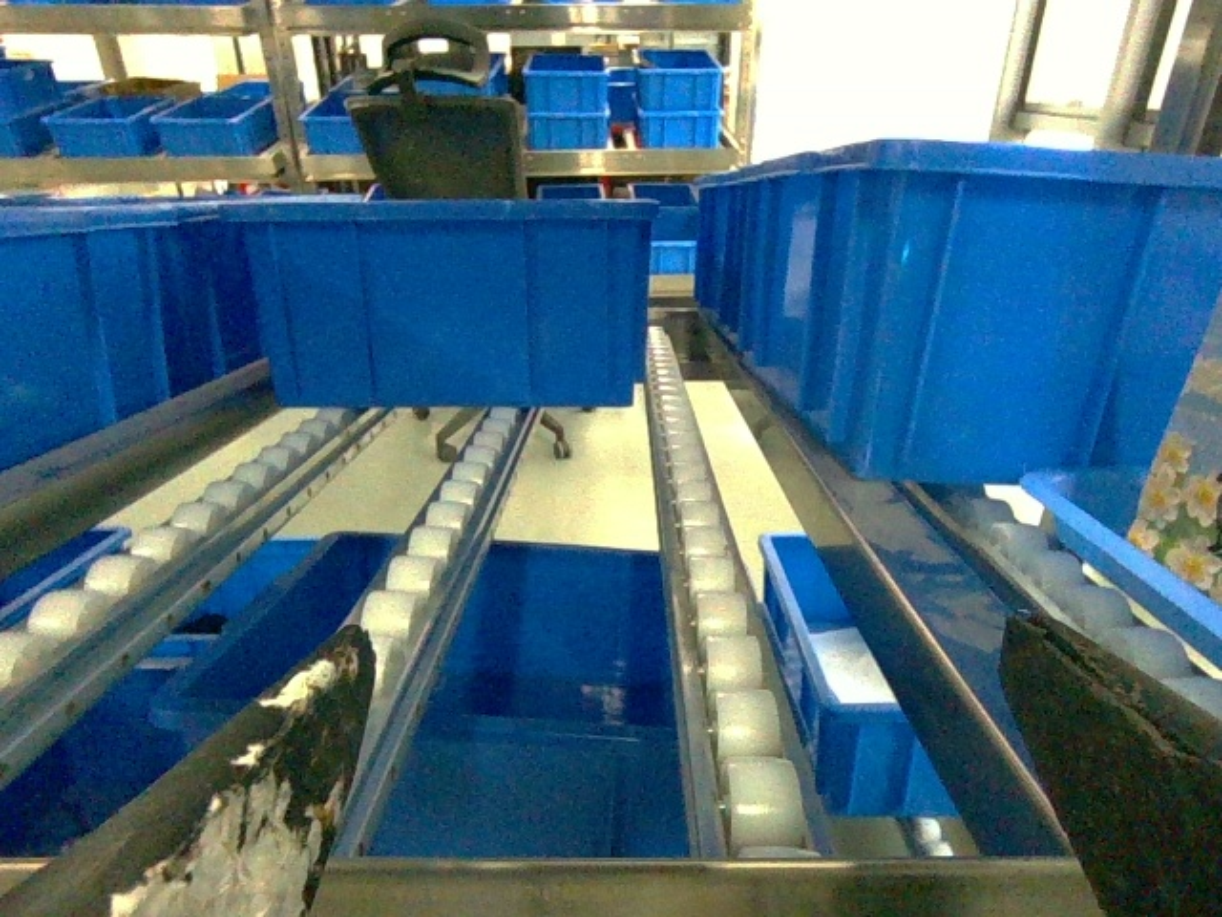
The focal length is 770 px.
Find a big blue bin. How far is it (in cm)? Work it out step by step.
Pixel: (350, 333)
Edge pixels: (260, 303), (646, 303)
Apparent size = 646 - 260 = 386 px
True size ≈ 31.2 cm
Depth = focal length × true size / apparent size = 770 × 31.2 / 386 = 62.2 cm
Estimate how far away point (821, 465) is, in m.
0.442
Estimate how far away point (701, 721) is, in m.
0.288
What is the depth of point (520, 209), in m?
0.591
